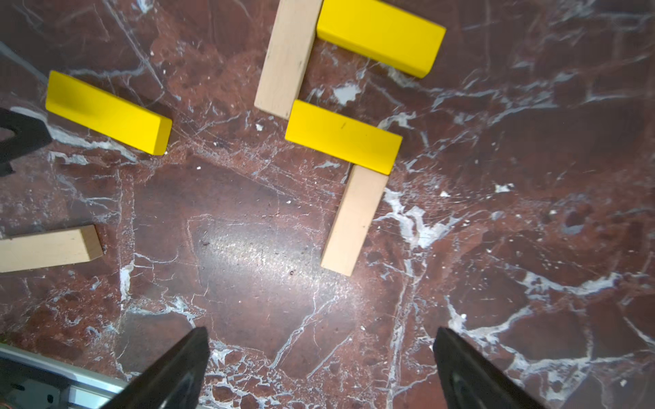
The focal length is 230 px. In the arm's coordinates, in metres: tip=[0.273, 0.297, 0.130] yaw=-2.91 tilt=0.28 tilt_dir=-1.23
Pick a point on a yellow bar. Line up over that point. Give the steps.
Yellow bar: pixel (321, 130)
Going straight down, the gripper lands at: (326, 243)
Error right in the picture: about -0.006 m
Error up in the picture: about 0.089 m
Picture right, in the arm's axes = (cos(yaw), sin(yaw)) = (cos(-2.91), sin(-2.91)) = (-0.973, -0.230)
Picture up, in the arm's axes = (-sin(yaw), cos(yaw)) = (0.230, -0.973)
Move = error right * picture right + error up * picture up = -0.006 * (-0.973, -0.230) + 0.089 * (0.230, -0.973) = (0.026, -0.085) m
Goal = tip + move = (0.273, 0.297) + (0.026, -0.085) = (0.299, 0.212) m
Distance to move = sqrt(0.026^2 + (-0.085)^2) = 0.089 m
Lined up already (within 0.02 m)? 0.089 >= 0.02, so no
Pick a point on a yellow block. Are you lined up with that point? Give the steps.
Yellow block: pixel (87, 105)
Going straight down, the gripper lands at: (326, 243)
Error right in the picture: about -0.192 m
Error up in the picture: about 0.105 m
Picture right, in the arm's axes = (cos(yaw), sin(yaw)) = (cos(-2.91), sin(-2.91)) = (-0.973, -0.230)
Picture up, in the arm's axes = (-sin(yaw), cos(yaw)) = (0.230, -0.973)
Move = error right * picture right + error up * picture up = -0.192 * (-0.973, -0.230) + 0.105 * (0.230, -0.973) = (0.211, -0.058) m
Goal = tip + move = (0.273, 0.297) + (0.211, -0.058) = (0.484, 0.239) m
Distance to move = sqrt(0.211^2 + (-0.058)^2) = 0.219 m
Lined up (within 0.02 m)? 0.219 >= 0.02, so no
